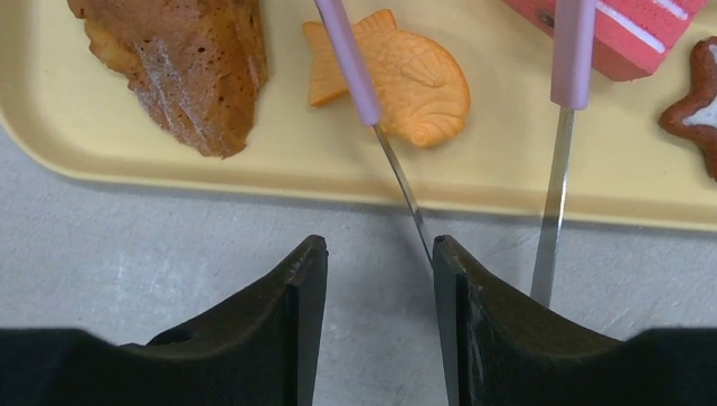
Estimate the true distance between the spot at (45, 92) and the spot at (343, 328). My estimate is 13.9 cm.
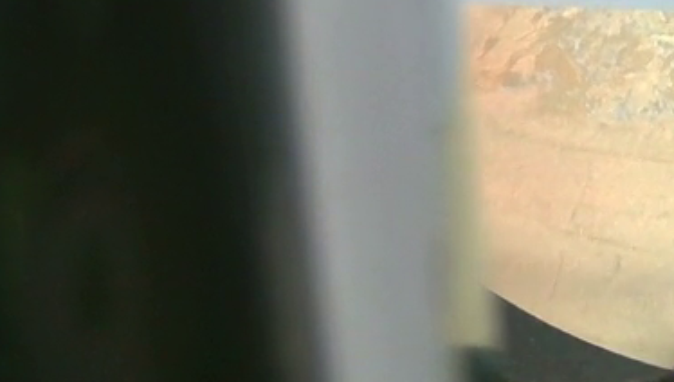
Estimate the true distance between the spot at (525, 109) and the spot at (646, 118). My estimate is 5.1 cm.
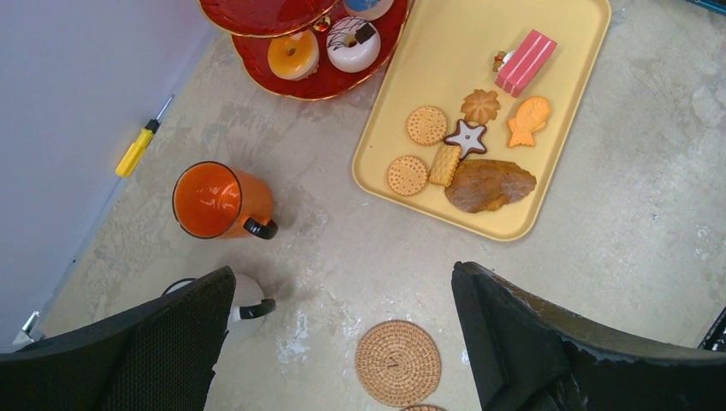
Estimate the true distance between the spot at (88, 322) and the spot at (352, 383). My estimate is 39.7 cm.
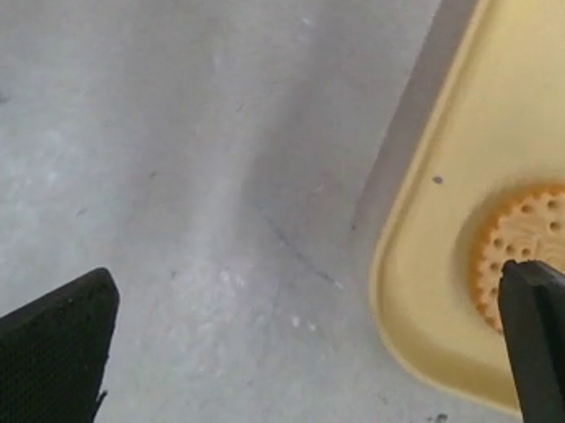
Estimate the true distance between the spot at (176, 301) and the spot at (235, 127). My estimate is 5.5 cm.
